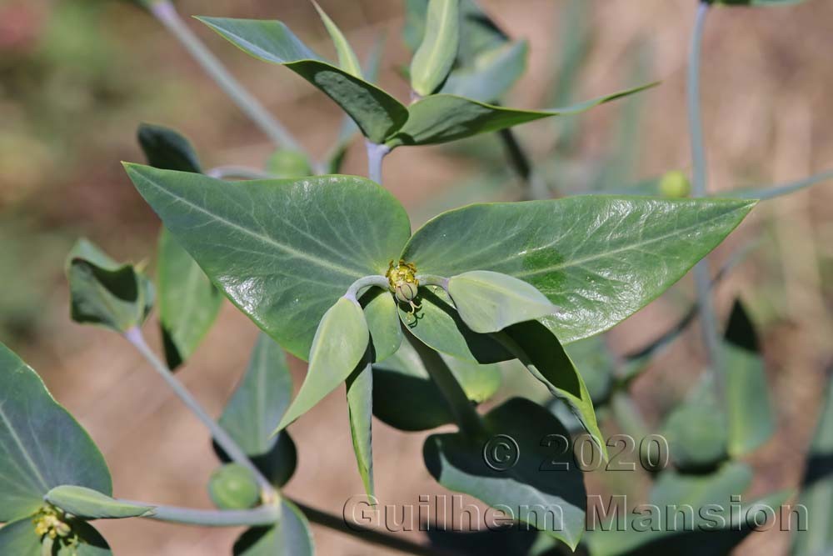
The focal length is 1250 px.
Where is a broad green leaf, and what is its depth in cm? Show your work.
Position in the image: (568, 262)
Edges: (401, 257), (753, 205)
Size in the image = √((753 - 401)² + (257 - 205)²) = 356 px
Actual size ≈ 5.1 cm
Depth = focal length · actual size / size in the image = 1250 · 5.1 / 356 = 17.9 cm
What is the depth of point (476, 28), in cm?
27.7
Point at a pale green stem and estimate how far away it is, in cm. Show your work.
Position in the image: (201, 413)
Edges: (127, 330), (276, 498)
Size in the image = √((276 - 127)² + (498 - 330)²) = 225 px
Actual size ≈ 4.0 cm
Depth = focal length · actual size / size in the image = 1250 · 4.0 / 225 = 22.2 cm
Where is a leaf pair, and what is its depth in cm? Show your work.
Position in the image: (376, 100)
Edges: (202, 20), (639, 90)
Size in the image = √((639 - 202)² + (90 - 20)²) = 443 px
Actual size ≈ 6.7 cm
Depth = focal length · actual size / size in the image = 1250 · 6.7 / 443 = 18.9 cm
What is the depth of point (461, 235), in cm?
18.2
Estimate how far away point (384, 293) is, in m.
0.187
